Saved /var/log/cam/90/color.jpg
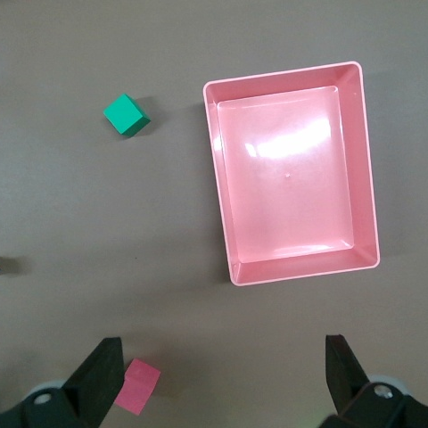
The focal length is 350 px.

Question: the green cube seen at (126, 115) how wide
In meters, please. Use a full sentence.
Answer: Measured across, the green cube seen at (126, 115) comes to 0.054 m.

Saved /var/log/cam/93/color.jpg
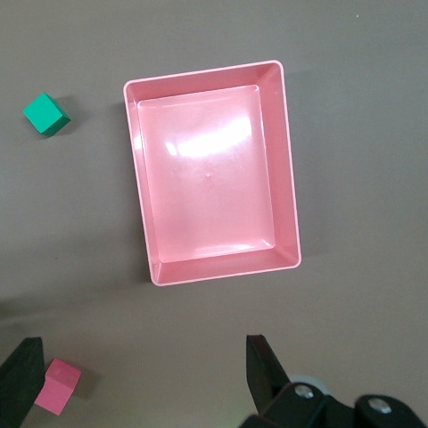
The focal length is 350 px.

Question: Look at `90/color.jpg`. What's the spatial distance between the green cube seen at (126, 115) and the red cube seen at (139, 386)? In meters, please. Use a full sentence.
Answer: The 3D distance between the green cube seen at (126, 115) and the red cube seen at (139, 386) comes to 0.486 m.

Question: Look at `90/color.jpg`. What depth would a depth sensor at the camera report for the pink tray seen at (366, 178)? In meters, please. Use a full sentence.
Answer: The camera depth at the pink tray seen at (366, 178) is 0.555 m.

